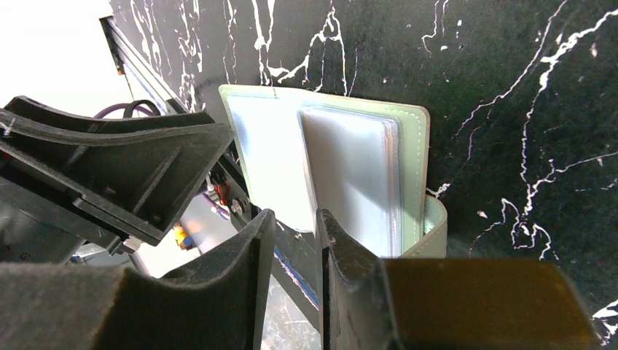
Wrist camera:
Q: I need the actual distance from point column 458, row 47 to point column 432, row 125, not the on-screen one. Measure in meters. Digits only.
A: 0.031
Q: Tell me the distance from the camera to point column 458, row 47. Measure in meters. Digits only.
A: 0.106
Q: How far does the camera sit from point column 360, row 191? Measure in meters. Digits only.
A: 0.173
Q: Depth to point column 432, row 125, please. Measure in meters. Digits only.
A: 0.126
Q: What's the distance to point column 351, row 82 from the camera position? Measure in meters. Digits only.
A: 0.150
Q: Which is nearer in depth, point column 466, row 229 or point column 76, row 85?
A: point column 466, row 229
Q: Please tell me the depth of point column 106, row 55 as seen from the camera. Measure in meters. Digits only.
A: 0.524
